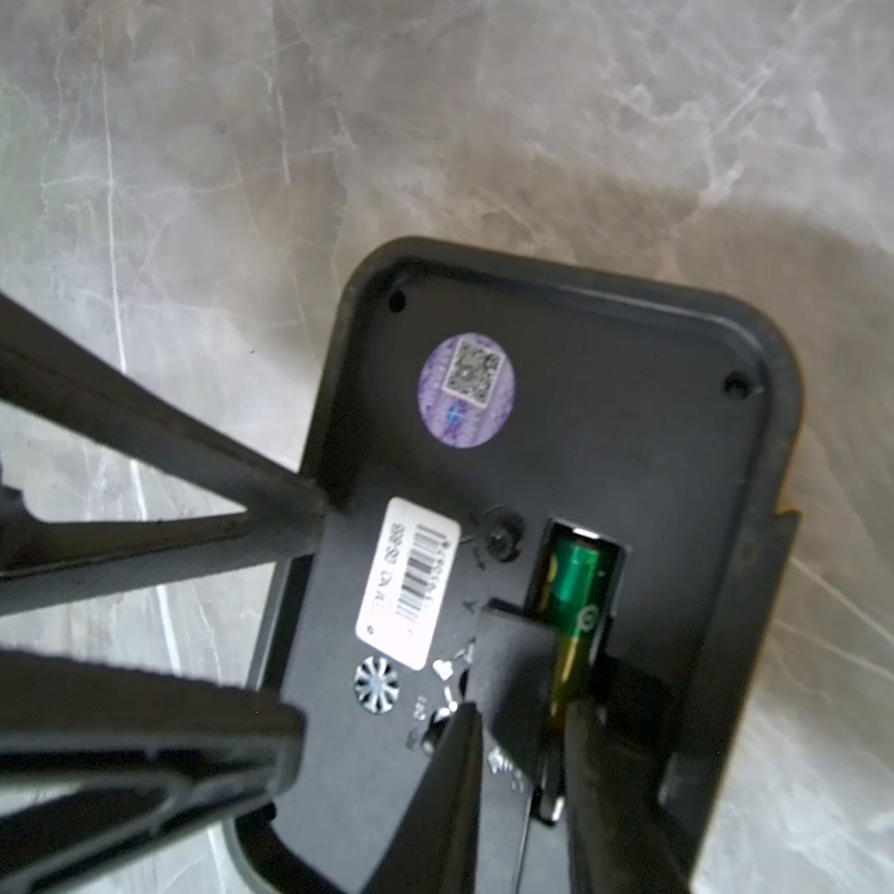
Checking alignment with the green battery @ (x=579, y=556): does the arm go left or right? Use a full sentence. For alignment with the green battery @ (x=579, y=556), the direction of travel is right.
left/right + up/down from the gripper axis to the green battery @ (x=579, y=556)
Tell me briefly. Move the gripper 1.1 cm right and 2.4 cm up.
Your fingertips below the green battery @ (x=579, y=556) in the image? Yes.
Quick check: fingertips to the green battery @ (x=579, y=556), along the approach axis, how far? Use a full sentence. The along-axis distance from the fingertips to the green battery @ (x=579, y=556) works out to 1.8 cm.
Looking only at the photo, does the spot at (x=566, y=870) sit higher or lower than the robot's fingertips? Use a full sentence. The spot at (x=566, y=870) is lower in the photo.
